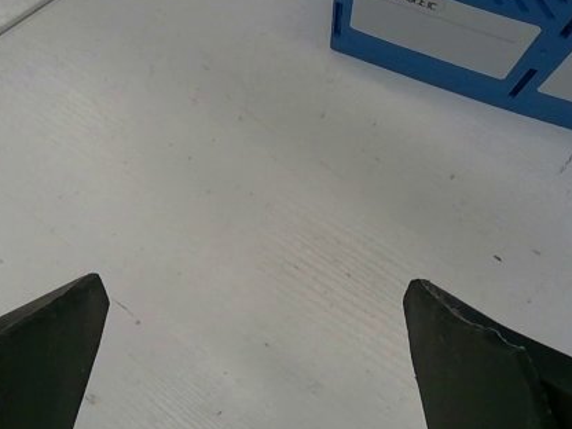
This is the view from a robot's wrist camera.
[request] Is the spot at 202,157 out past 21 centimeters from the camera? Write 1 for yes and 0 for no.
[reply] 1
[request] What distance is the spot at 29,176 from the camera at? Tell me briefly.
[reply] 31.8 centimeters or so.
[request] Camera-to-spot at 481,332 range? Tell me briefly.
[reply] 10.4 centimeters from the camera.
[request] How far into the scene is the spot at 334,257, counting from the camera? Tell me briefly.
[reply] Depth: 30.0 centimeters.
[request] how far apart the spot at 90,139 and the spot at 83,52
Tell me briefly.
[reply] ~5.8 centimeters
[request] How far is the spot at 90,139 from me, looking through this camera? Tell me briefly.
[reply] I'd estimate 32.2 centimeters.
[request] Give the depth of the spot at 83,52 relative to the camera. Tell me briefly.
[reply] Around 33.4 centimeters.
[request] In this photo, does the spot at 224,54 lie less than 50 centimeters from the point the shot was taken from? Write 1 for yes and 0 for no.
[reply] 1
